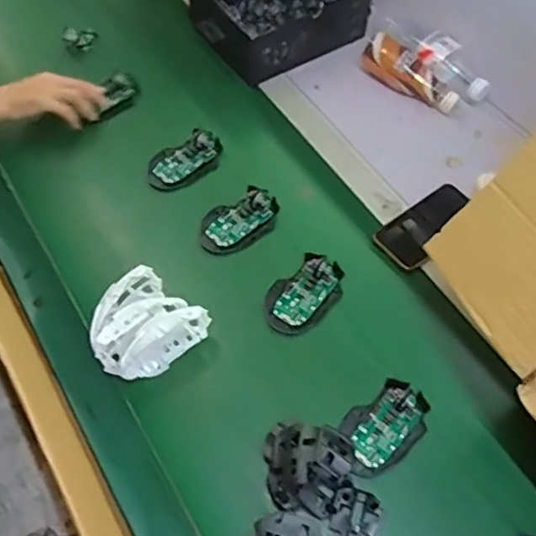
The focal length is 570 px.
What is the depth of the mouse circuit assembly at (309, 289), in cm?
71.5
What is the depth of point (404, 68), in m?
0.86
